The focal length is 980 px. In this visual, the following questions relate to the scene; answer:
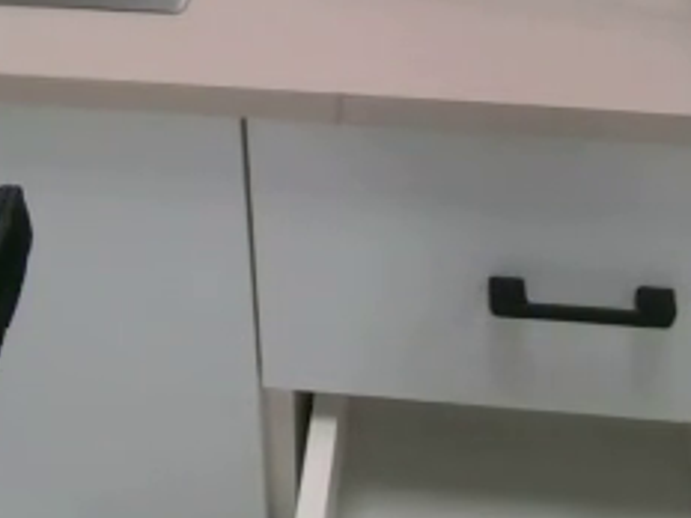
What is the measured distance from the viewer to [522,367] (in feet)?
1.909

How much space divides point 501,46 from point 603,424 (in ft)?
1.366

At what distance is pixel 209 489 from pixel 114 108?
12.66 inches

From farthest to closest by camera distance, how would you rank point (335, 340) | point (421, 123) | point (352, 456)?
1. point (352, 456)
2. point (335, 340)
3. point (421, 123)

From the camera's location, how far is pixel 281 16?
50.7 centimetres

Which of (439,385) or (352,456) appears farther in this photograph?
(352,456)

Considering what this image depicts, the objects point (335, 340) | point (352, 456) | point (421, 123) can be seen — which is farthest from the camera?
point (352, 456)

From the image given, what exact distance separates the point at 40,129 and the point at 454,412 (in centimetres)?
44.0

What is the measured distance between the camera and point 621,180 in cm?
48.8

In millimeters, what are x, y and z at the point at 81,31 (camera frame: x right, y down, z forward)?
(-134, -114, 492)

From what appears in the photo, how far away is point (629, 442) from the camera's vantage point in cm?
78.9

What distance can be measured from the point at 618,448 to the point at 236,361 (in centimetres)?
35.3

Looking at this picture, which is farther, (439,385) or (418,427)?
(418,427)

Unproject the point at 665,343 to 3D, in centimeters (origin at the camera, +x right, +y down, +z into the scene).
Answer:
(18.3, 4.9, 56.1)

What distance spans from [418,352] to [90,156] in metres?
0.220

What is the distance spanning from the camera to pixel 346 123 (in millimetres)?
459

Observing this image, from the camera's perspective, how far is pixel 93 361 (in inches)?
23.85

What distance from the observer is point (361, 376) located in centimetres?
59.8

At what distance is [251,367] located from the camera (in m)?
0.598

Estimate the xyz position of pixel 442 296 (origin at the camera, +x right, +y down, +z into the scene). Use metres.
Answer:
(0.053, 0.022, 0.548)

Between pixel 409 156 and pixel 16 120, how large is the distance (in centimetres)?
19.8

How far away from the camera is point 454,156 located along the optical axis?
1.591 feet
